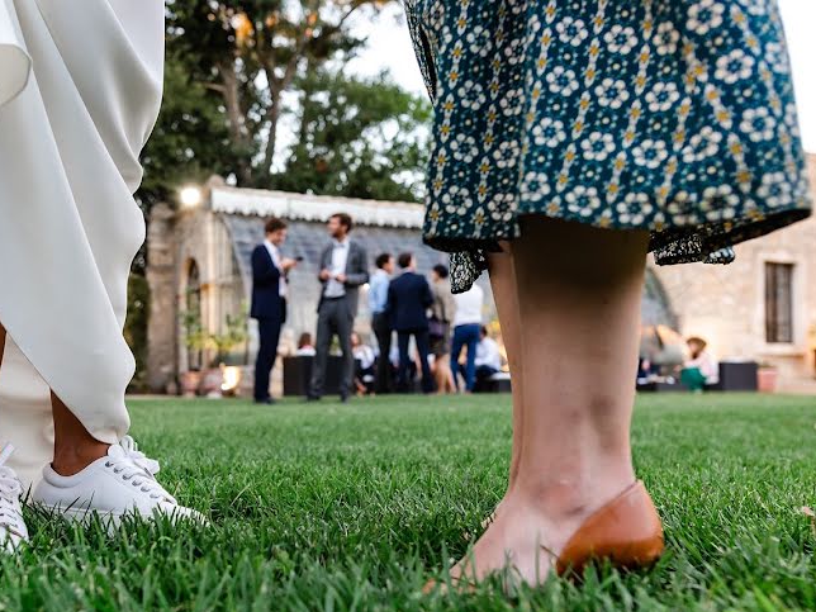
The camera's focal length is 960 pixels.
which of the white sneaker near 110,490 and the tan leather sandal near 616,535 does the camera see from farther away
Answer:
The white sneaker.
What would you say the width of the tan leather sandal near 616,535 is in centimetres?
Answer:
7.1 cm.
